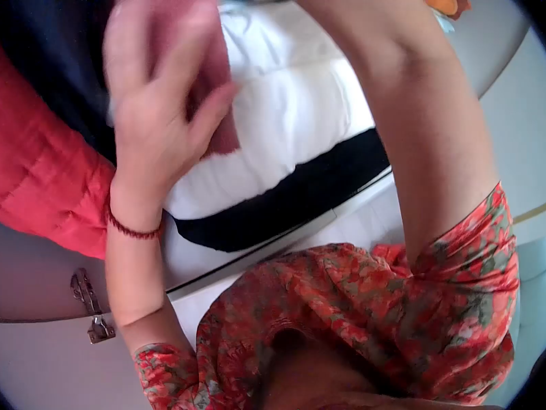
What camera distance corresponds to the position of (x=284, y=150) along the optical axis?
262 mm

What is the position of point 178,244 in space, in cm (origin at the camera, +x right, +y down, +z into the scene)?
(-15.6, 6.7, 32.1)

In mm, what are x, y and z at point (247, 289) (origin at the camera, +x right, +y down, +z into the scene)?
(-37, 125, 291)

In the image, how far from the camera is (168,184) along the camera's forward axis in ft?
0.49

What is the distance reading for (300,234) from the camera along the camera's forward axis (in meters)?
0.39

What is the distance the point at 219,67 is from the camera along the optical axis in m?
0.14

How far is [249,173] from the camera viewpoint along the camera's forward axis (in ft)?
0.85

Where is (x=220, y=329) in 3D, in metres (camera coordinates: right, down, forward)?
(-0.065, 0.162, 0.231)

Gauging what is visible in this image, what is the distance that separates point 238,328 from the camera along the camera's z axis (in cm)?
22.8

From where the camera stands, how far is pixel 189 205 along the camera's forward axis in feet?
0.87

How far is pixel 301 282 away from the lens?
22.5cm

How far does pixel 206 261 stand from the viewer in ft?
1.06
